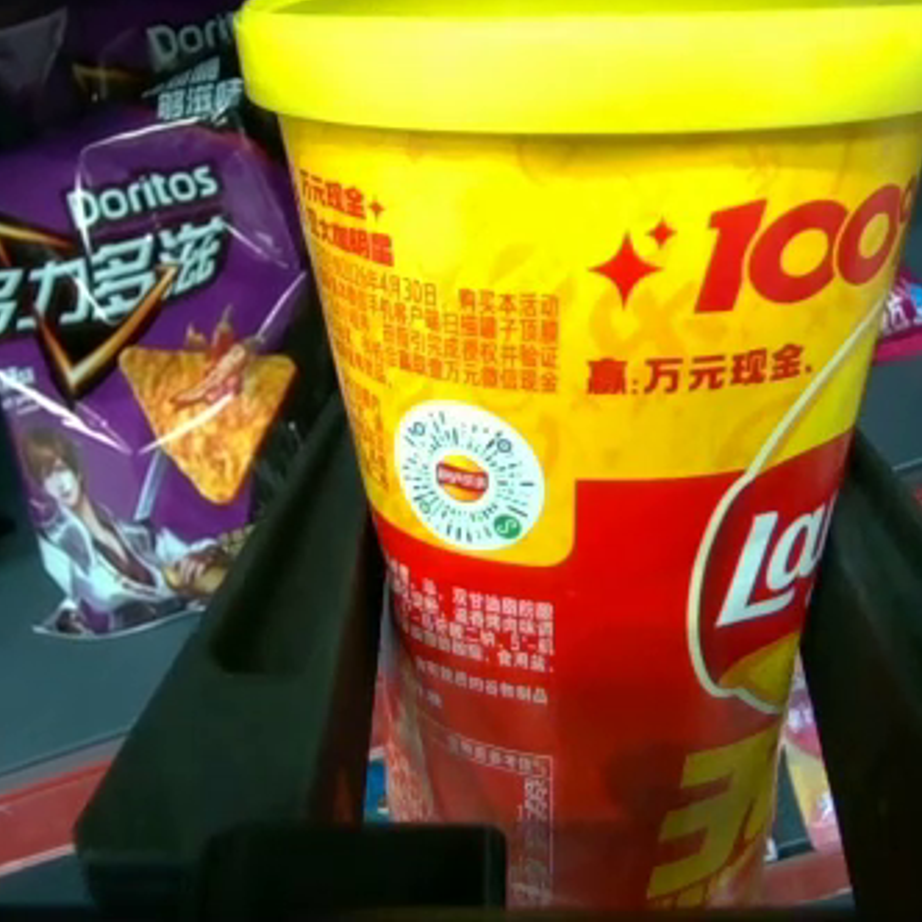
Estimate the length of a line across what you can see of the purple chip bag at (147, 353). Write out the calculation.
Physical span ≈ 13.3 cm
Edge pixels: (2, 394), (296, 313)
Span in the image = √((296 − 2)² + (394 − 313)²) = 305 px
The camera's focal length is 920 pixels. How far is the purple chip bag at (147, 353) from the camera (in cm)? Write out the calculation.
Depth = focal length × physical span ÷ span in the image = 920 × 13.3 ÷ 305 = 40.1 cm
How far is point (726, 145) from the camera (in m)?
0.060
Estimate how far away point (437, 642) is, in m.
0.090
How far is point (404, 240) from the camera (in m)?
0.067
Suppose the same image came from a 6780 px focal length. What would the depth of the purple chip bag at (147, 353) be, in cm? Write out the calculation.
Depth = focal length × physical span ÷ span in the image = 6780 × 13.3 ÷ 305 = 295.7 cm
